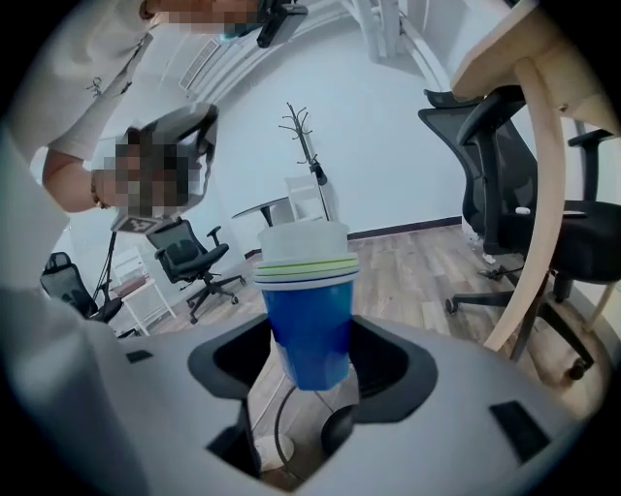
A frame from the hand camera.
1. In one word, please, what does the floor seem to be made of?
Wood
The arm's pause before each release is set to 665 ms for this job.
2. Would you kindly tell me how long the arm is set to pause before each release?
665 ms
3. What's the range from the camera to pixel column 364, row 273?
0.990 m
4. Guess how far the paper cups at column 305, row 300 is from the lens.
0.068 m
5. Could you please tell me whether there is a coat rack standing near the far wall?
Yes, there is a coat rack near the far wall.
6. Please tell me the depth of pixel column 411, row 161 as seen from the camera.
1.184 m
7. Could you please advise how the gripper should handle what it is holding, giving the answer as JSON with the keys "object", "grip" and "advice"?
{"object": "stacked cups", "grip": "gentle", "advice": "Keep the stack upright and avoid squeezing hard enough to crush the sides."}
